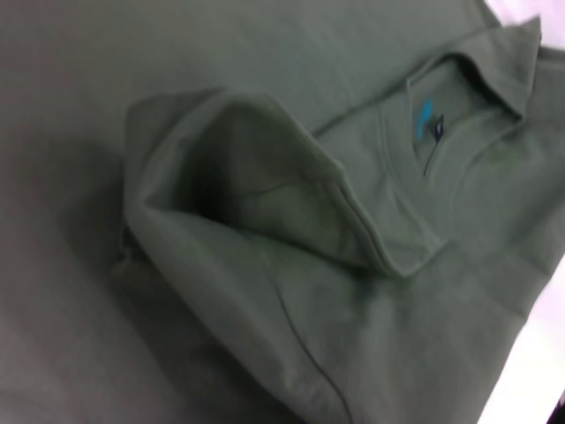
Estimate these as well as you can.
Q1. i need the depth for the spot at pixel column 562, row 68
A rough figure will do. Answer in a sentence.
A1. Along the camera's viewing axis, the spot at pixel column 562, row 68 is 60 cm out.

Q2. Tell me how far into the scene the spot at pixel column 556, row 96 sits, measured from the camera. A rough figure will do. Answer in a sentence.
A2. The estimated depth of the spot at pixel column 556, row 96 from the camera is 58 cm.

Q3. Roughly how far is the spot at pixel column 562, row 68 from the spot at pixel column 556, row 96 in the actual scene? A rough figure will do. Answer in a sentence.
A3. A straight line from the spot at pixel column 562, row 68 to the spot at pixel column 556, row 96 would be 5 cm long.

